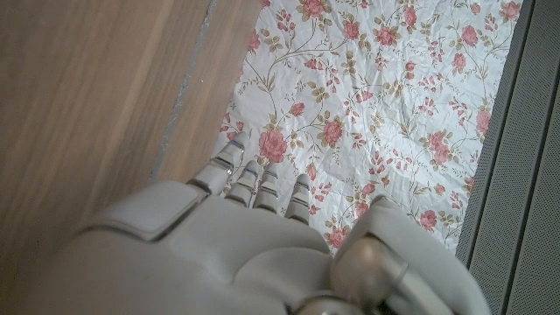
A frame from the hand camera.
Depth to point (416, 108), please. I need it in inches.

24.1

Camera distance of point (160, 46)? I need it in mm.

179

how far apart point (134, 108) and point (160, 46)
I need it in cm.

5.8

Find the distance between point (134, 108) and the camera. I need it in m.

0.171

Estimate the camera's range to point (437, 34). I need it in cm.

62.9

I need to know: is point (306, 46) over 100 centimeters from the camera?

No

